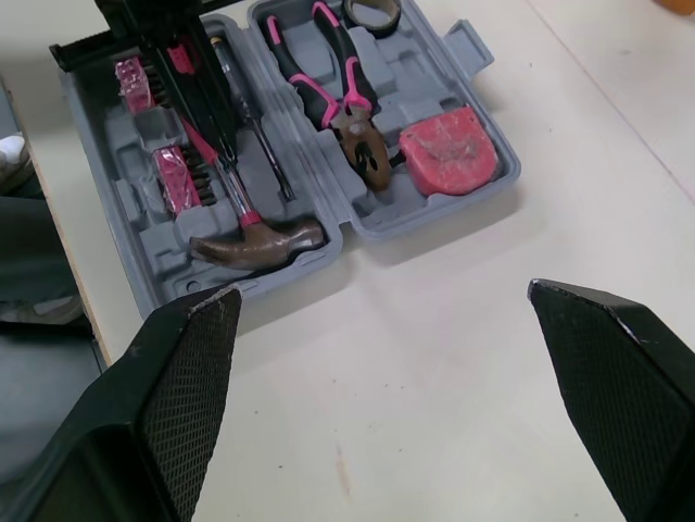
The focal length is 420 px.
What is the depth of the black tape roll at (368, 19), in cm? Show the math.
Actual span ≈ 4.0 cm
Opposite edges: (345, 19), (399, 19)
Span in pixels = 399 - 345 = 54 px
Depth = focal length · actual span / span in pixels = 420 · 4.0 / 54 = 31.1 cm
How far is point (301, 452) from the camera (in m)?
0.230
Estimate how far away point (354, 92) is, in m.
0.282
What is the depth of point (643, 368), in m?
0.064
